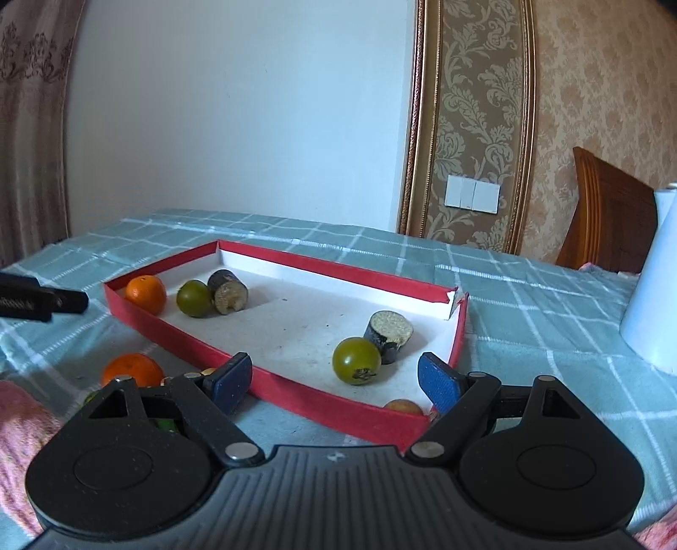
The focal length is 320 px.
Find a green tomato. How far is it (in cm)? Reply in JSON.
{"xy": [194, 298], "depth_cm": 27.0}
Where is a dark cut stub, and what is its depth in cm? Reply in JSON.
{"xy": [228, 291], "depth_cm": 28.4}
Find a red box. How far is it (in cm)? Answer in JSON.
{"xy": [295, 391], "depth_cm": 17.2}
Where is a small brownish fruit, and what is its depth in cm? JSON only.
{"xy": [403, 407], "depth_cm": 16.7}
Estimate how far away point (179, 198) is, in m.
0.906
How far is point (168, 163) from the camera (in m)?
0.861
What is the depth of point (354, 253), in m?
0.504
